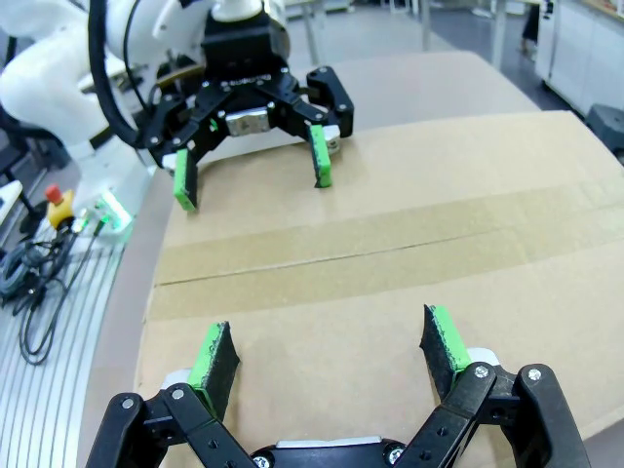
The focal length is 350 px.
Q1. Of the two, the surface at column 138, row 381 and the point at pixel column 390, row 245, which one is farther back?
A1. The point at pixel column 390, row 245

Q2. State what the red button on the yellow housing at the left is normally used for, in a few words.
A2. Stopping a machine in an emergency

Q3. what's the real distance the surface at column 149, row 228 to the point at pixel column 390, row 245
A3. 329 millimetres

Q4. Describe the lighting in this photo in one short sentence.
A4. The scene is brightly and fairly evenly lit.

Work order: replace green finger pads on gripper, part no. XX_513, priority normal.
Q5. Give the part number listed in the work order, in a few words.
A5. XX_513

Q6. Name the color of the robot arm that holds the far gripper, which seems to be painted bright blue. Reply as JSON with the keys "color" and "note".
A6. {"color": "white", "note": "The robot arm is white, not bright blue."}

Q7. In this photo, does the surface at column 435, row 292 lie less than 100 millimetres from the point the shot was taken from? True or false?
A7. False

